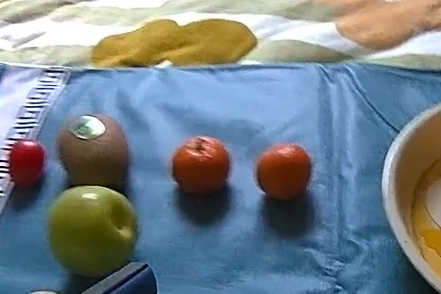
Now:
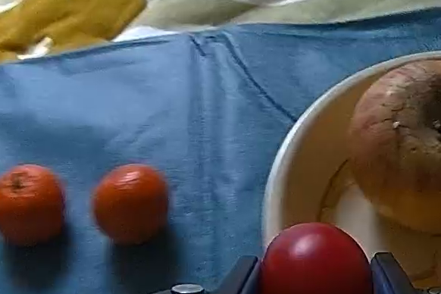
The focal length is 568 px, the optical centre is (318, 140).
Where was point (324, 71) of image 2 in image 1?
[421, 102]
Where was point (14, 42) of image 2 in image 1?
[134, 61]
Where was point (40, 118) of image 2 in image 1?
[202, 110]
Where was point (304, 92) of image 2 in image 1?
[407, 115]
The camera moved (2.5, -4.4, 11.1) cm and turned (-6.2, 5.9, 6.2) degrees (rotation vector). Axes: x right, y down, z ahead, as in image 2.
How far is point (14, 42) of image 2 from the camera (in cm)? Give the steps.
Match in image 1: (134, 61)
Lens distortion: too large to triangulate
Depth ≈ 65.9 cm
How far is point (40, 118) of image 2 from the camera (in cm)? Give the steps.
Match in image 1: (202, 110)
Lens distortion: too large to triangulate
Depth ≈ 30.1 cm
